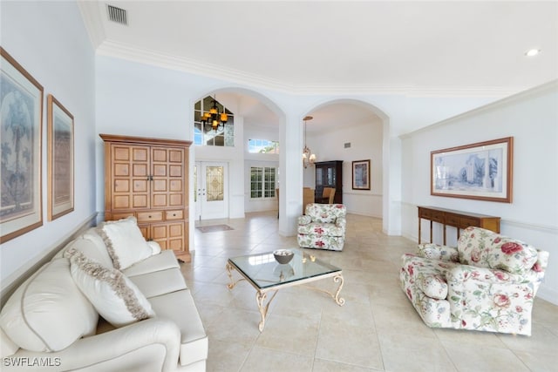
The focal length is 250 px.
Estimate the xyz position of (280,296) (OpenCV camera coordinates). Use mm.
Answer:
(14, 1212, 2697)

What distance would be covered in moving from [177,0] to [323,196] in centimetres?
756

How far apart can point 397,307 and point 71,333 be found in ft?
8.50

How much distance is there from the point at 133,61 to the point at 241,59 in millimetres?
1656

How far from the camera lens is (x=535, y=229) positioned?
281 cm

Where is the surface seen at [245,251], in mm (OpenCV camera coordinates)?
(-606, 1180, 4445)

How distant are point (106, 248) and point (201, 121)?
5.69 meters

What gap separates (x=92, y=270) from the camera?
1373 mm

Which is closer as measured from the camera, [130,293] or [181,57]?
[130,293]

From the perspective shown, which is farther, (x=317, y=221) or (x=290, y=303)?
(x=317, y=221)

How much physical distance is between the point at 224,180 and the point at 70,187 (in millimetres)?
5752

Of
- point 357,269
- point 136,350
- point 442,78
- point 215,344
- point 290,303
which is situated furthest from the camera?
point 442,78

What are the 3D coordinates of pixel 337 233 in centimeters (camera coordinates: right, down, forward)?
(105, 85, 438)

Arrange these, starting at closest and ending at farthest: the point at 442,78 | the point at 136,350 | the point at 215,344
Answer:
the point at 136,350
the point at 215,344
the point at 442,78

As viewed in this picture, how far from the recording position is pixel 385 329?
2.13 m

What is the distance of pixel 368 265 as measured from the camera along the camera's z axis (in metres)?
3.70

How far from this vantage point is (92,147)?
3414 millimetres

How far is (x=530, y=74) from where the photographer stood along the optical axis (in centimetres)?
449

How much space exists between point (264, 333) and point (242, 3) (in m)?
3.36

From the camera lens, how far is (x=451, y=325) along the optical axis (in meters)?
2.07

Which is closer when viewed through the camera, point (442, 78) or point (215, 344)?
point (215, 344)

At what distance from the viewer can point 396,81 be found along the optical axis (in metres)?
4.90

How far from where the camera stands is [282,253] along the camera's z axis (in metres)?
2.64
